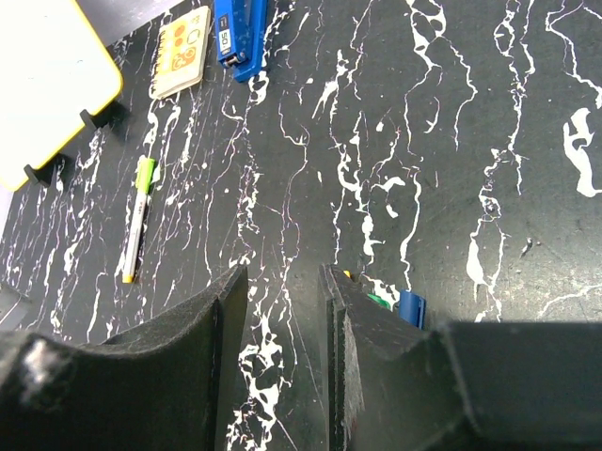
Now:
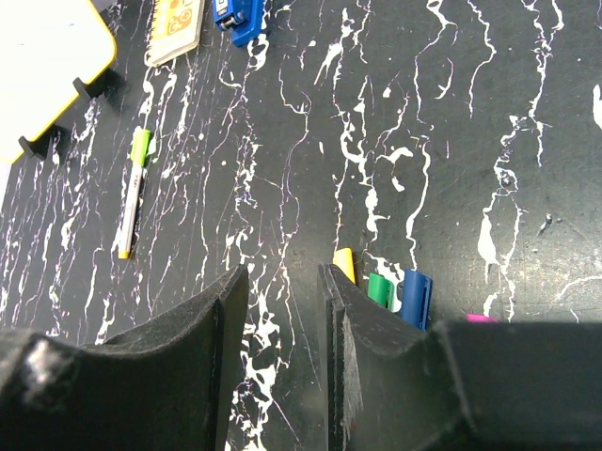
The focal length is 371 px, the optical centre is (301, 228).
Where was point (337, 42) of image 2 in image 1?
[332, 80]
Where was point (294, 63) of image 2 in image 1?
[293, 98]
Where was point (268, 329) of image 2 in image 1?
[271, 349]
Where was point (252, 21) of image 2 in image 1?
[253, 59]
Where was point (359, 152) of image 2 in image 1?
[355, 181]
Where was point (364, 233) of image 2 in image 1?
[361, 257]
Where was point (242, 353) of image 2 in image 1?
[245, 372]
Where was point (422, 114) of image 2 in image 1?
[413, 146]
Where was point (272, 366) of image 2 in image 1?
[275, 386]
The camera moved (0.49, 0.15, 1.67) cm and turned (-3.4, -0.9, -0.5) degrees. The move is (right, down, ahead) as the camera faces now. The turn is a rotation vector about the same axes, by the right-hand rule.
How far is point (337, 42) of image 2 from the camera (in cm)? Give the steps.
Same point in image 1: (332, 80)
Lens distortion: small
With the camera's turn undone = (332, 80) rotated by (3.4, 0.9, 0.5) degrees = (340, 54)
Shift in y = 54 - 42 = 12 px
Pixels from centre = 54 - 228 = -174 px
Depth = (focal length * move down - pixels from centre * move ahead) / shift = (371 * 0.15 - (-174) * 1.67) / 12 = (55.65 - (-290.58)) / 12 = 346.23 / 12 = 28.9 cm
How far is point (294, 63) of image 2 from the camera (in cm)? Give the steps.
Same point in image 1: (293, 98)
Lens distortion: small
With the camera's turn undone = (293, 98) rotated by (3.4, 0.9, 0.5) degrees = (300, 73)
Shift in y = 73 - 63 = 10 px
Pixels from centre = 73 - 228 = -155 px
Depth = (focal length * move down - pixels from centre * move ahead) / shift = (371 * 0.15 - (-155) * 1.67) / 10 = (55.65 - (-258.85)) / 10 = 314.5 / 10 = 31.4 cm
